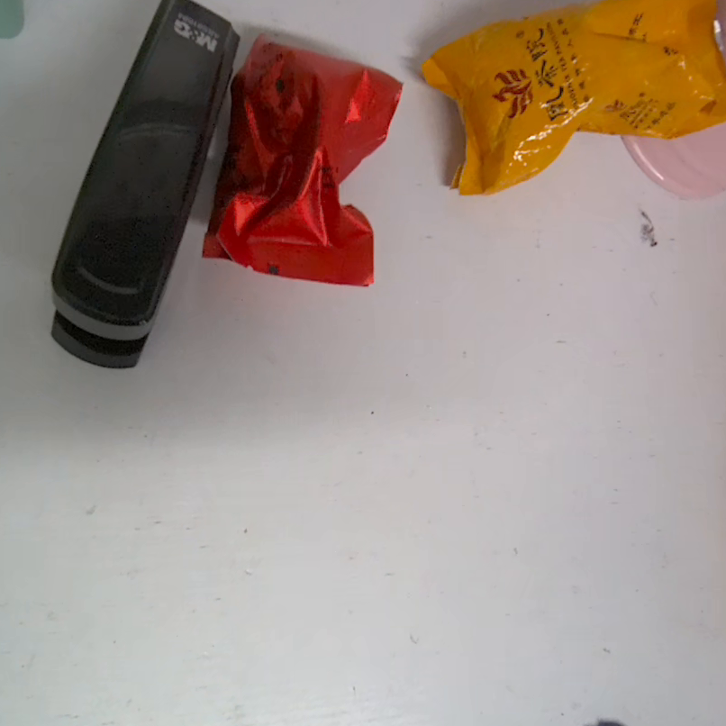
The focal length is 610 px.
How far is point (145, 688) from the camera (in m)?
0.200
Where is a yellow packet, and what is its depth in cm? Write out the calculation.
Position in the image: (612, 68)
Edge pixels: (462, 117), (716, 43)
Apparent span = √((716 − 462)² + (117 − 43)²) = 265 px
Real span ≈ 9.7 cm
Depth = focal length × real span ÷ apparent span = 610 × 9.7 ÷ 265 = 22.3 cm
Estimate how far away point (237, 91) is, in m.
0.202
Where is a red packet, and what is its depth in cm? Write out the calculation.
Position in the image: (313, 105)
Edge pixels: (285, 276), (325, 57)
Apparent span = √((325 − 285)² + (276 − 57)²) = 223 px
Real span ≈ 6.7 cm
Depth = focal length × real span ÷ apparent span = 610 × 6.7 ÷ 223 = 18.3 cm
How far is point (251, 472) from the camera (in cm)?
21.5
